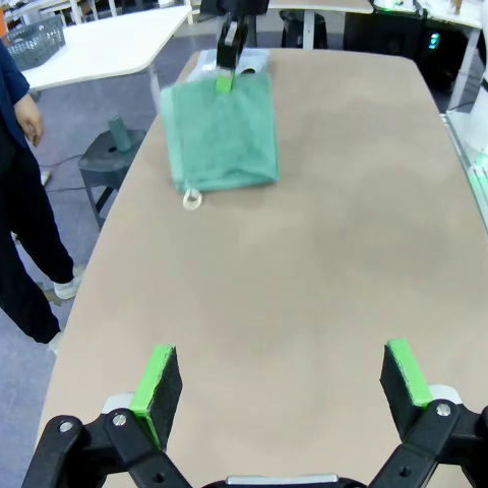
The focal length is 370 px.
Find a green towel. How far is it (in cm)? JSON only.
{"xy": [220, 135], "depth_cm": 54.1}
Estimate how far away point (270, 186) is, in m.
0.577
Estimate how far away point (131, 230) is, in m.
0.531
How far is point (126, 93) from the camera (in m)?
2.454
